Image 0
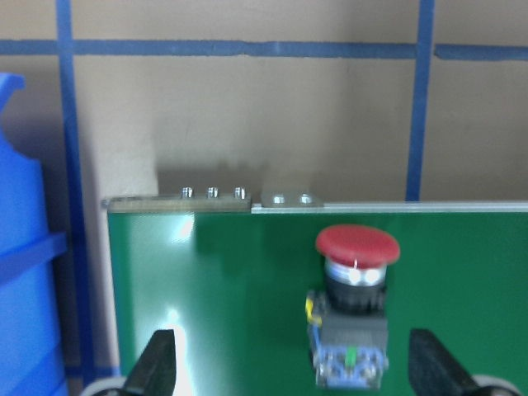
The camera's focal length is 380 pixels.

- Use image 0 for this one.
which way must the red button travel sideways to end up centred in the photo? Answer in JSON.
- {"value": "left"}
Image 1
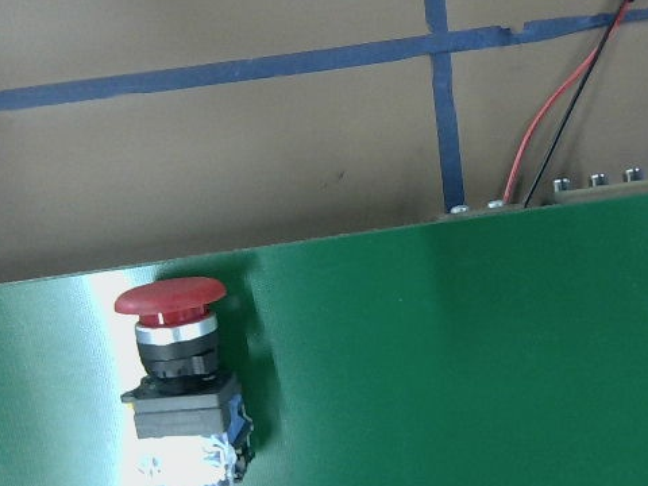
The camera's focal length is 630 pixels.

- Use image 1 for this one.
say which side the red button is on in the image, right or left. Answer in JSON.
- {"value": "left"}
